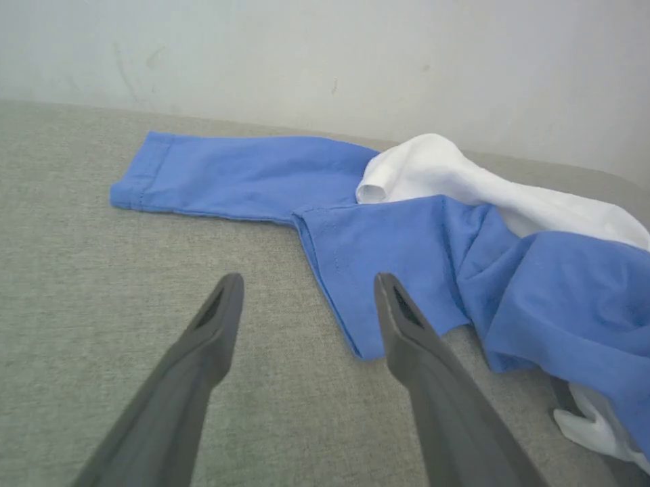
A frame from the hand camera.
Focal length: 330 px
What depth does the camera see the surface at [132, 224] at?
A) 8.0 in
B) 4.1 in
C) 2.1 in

A

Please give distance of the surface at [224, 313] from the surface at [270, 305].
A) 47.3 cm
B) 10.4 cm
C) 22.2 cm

B

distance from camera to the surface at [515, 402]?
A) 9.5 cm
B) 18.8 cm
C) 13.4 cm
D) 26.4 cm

B

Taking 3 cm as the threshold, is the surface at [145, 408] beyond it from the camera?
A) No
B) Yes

B

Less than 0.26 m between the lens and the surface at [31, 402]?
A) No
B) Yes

B

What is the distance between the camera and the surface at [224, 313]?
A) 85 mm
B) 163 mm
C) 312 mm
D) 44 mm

A

